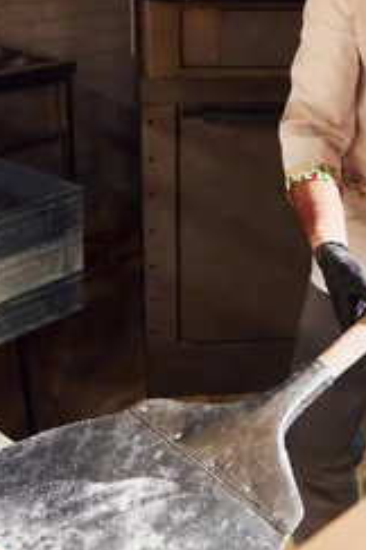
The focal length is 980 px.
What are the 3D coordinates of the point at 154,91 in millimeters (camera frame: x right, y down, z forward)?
(-72, -460, 2440)

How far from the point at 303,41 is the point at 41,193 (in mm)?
831

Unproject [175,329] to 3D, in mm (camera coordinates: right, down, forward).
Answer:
(-20, 143, 2715)

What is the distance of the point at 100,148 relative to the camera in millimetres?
4250

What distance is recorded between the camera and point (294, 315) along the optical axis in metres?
2.72

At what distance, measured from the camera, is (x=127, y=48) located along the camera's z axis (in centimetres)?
423

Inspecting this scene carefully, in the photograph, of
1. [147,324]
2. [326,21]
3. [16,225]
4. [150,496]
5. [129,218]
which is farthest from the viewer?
[129,218]

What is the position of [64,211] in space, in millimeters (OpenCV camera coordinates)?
(-254, -138, 2129)

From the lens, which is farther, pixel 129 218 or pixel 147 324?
pixel 129 218

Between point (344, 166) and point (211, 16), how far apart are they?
80 cm

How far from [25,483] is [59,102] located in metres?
2.58

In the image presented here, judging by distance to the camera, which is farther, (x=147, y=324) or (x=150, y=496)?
(x=147, y=324)

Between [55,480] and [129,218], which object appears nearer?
[55,480]

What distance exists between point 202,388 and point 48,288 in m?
0.79

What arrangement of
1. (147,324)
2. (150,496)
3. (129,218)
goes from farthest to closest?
(129,218)
(147,324)
(150,496)

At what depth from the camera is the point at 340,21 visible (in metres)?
1.56

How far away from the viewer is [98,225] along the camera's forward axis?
411cm

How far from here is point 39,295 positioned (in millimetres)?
2138

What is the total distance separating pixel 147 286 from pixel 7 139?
1.09 metres

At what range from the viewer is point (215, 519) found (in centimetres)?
106

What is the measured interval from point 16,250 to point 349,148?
29.7 inches

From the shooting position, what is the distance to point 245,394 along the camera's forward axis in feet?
9.22

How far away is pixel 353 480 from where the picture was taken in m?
1.91
